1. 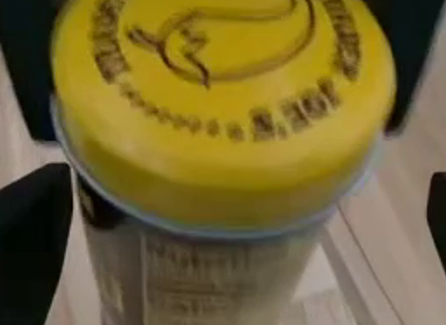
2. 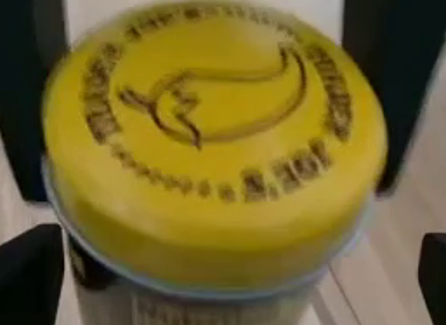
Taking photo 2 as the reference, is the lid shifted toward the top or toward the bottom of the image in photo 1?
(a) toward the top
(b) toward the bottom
(a) toward the top
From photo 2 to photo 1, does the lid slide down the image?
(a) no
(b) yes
(a) no
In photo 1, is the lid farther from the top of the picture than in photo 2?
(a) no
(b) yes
(a) no
